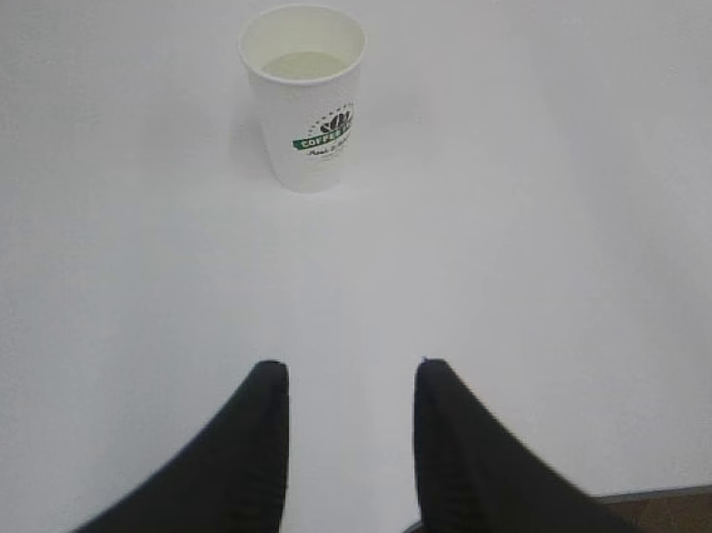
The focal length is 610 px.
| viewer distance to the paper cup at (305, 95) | 39.0 centimeters |
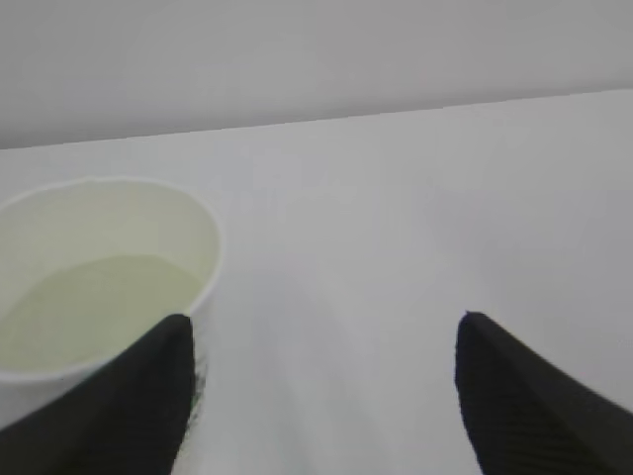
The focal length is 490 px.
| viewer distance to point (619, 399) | 25.1 centimeters |
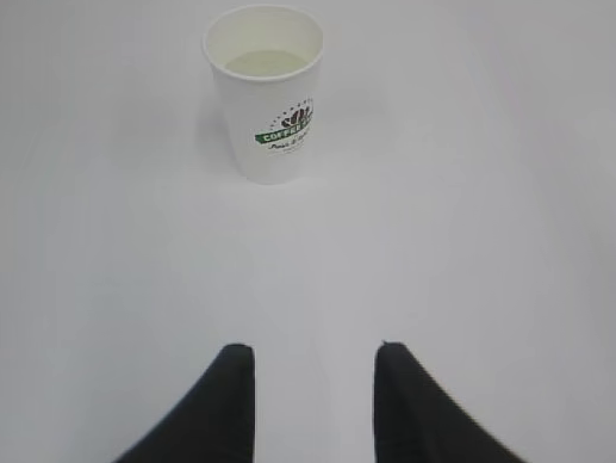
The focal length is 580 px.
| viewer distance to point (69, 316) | 40.0 centimeters |
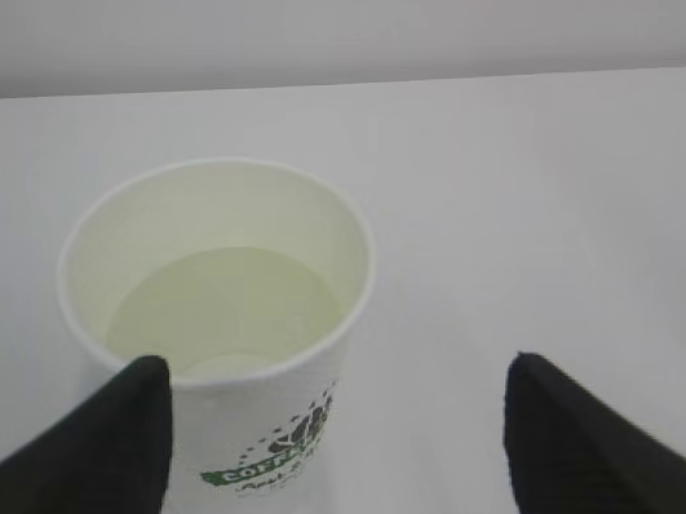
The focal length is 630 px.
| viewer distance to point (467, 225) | 36.7 centimeters |
